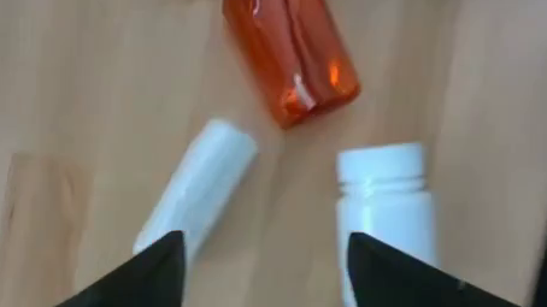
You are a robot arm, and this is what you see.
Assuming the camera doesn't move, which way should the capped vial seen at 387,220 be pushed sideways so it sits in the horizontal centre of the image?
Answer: Left.
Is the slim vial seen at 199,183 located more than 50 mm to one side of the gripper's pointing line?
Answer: No.
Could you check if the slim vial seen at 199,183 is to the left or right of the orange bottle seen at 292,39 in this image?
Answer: Left.
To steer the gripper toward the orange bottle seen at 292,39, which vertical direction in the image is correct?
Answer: Up.
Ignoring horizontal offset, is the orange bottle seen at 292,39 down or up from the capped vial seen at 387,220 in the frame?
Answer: Up.
